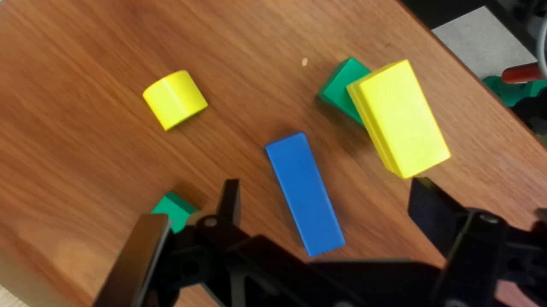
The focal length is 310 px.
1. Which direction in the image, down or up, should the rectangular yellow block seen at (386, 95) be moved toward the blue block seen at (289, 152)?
down
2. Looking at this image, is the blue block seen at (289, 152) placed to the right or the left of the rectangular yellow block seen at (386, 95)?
left
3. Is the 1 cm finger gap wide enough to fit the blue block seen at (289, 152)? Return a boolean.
false
